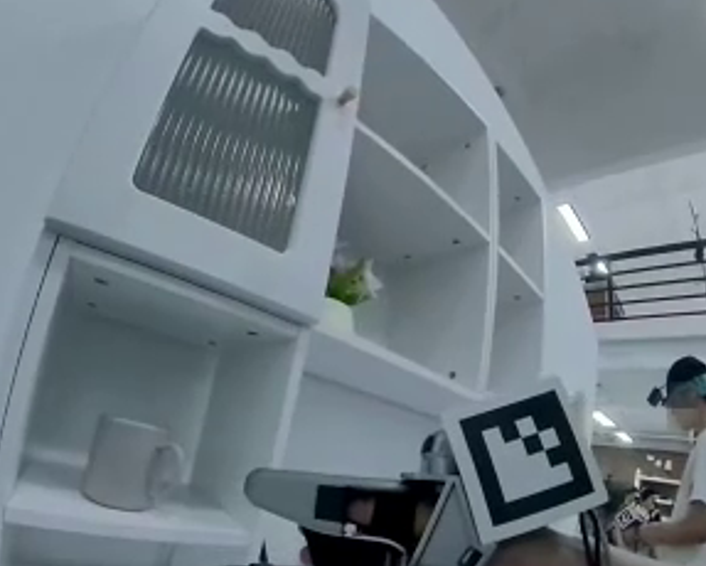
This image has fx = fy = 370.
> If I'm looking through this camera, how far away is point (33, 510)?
Estimated at 7.5 inches.
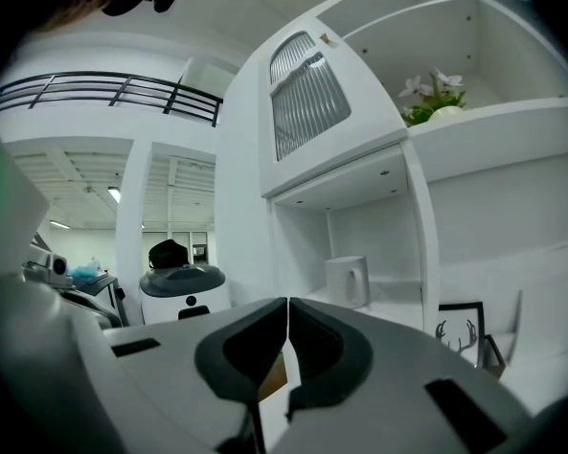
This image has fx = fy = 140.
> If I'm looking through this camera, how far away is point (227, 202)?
Estimated at 49.3 inches.
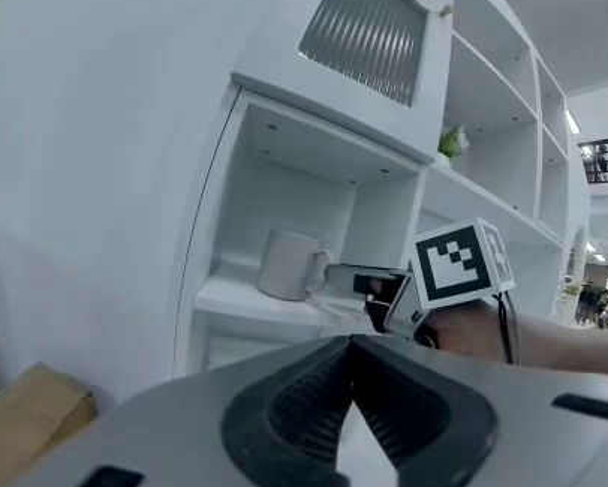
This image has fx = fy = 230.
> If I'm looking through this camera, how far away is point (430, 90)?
Estimated at 10.5 inches.
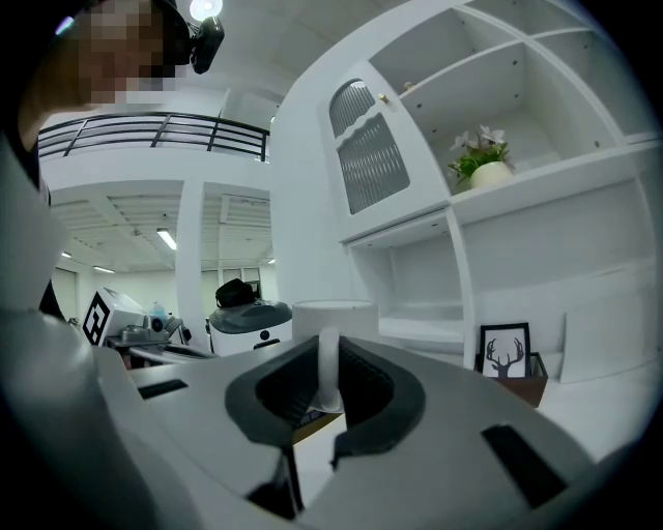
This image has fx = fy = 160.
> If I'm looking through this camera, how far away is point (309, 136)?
Estimated at 42.5 inches.
